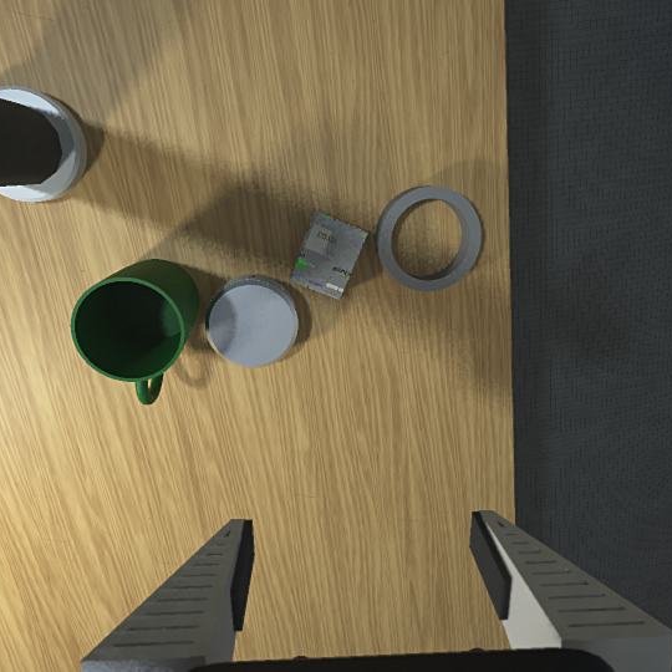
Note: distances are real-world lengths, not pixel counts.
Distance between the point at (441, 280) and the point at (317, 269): 119 millimeters
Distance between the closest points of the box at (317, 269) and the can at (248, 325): 11 millimeters
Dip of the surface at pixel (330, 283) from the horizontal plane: 0 degrees
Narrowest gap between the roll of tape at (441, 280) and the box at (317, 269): 12 millimeters
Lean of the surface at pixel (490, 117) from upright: 90 degrees
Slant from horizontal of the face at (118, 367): 90 degrees
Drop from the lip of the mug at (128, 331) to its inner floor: 101 millimeters
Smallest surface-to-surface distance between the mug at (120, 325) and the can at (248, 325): 8 millimeters
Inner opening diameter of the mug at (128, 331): 77 millimeters
